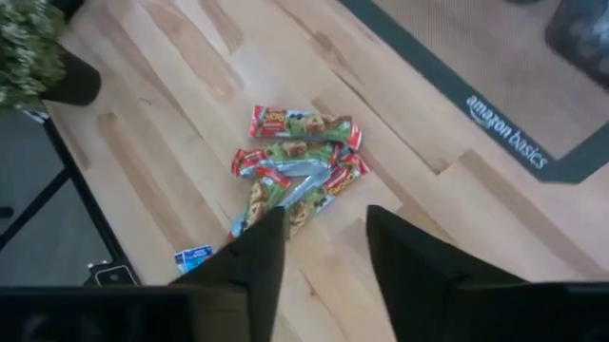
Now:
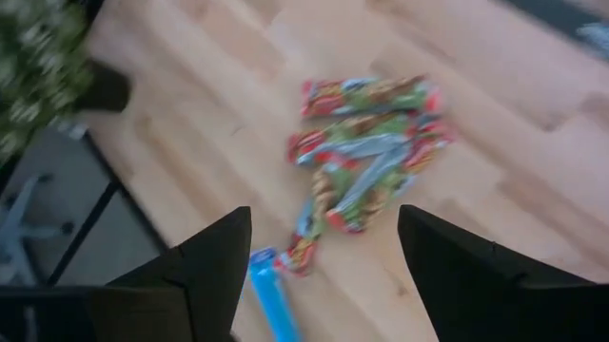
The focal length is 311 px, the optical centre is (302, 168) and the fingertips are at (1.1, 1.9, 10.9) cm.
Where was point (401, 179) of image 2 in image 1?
[322, 198]
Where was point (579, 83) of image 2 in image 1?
[461, 140]
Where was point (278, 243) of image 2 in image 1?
[214, 242]
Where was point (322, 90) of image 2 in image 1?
[269, 115]
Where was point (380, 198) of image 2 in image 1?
[303, 212]
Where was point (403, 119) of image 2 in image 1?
[330, 149]
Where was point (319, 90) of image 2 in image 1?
[267, 115]
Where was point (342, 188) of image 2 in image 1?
[274, 200]
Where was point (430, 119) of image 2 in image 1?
[350, 152]
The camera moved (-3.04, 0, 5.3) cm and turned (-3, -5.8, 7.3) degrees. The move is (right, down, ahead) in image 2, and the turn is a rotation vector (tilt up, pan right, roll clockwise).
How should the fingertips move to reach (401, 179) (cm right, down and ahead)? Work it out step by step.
In image 1: (322, 198)
Lens distortion: small
Corrected for the turn = (322, 198) rotated by (3, 5.8, -7.3) degrees = (356, 177)
Shift in x = 356 - 401 = -45 px
Pixels from centre = 356 - 302 = 54 px
Depth = (focal length * move right - pixels from centre * move ahead) / shift = (311 * (-3.04) - 54 * 5.3) / (-45) = (-945.44 - 286.2) / (-45) = -1231.64 / (-45) = 27.4 cm
Right of the camera = (x - centre x) * depth / focal length = (401 - 302) * 27.4 / 311 = 8.7 cm
Down from the camera = (y - centre y) * depth / focal length = (179 - 168) * 27.4 / 311 = 1.0 cm
From the fingertips = (right, down, depth) - fingertips = (8.7, 1.0, 27.4) - (1.1, 1.9, 10.9) = (7.6, -0.9, 16.5) cm
Between the fingers? no
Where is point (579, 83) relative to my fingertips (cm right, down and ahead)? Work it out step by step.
In image 1: (461, 140)
Lens distortion: small
Corrected for the turn = (461, 140) rotated by (3, 5.8, -7.3) degrees = (498, 98)
Shift in x = 498 - 579 = -81 px
Pixels from centre = 498 - 302 = 196 px
Depth = (focal length * move right - pixels from centre * move ahead) / shift = (311 * (-3.04) - 196 * 5.3) / (-81) = (-945.44 - 1038.8) / (-81) = -1984.24 / (-81) = 24.5 cm
Right of the camera: about 22.2 cm
Down from the camera: about -6.8 cm
From the fingertips = (right, down, depth) - fingertips = (22.2, -6.8, 24.5) - (1.1, 1.9, 10.9) = (21.1, -8.7, 13.6) cm
Between the fingers? no
